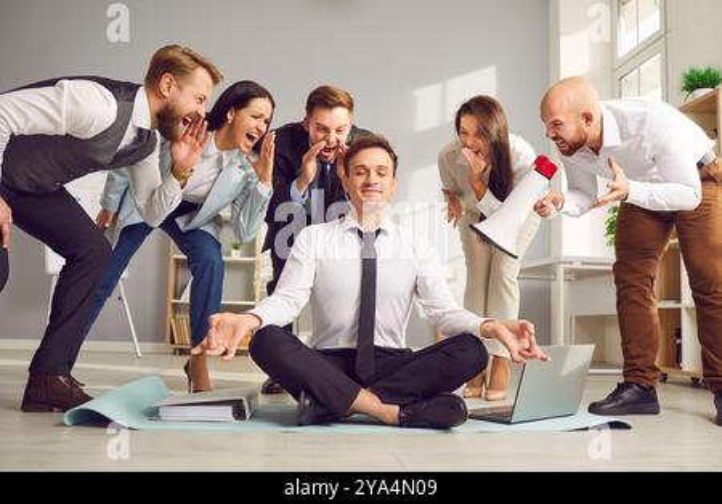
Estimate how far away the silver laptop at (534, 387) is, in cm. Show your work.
Edge pixels: (469, 411), (583, 395)
Actual size ≈ 29.8 cm
Apparent size = √((583 - 469)² + (411 - 395)²) = 115 px
Focal length ≈ 770 px
Depth = focal length × actual size / apparent size = 770 × 29.8 / 115 = 199.5 cm
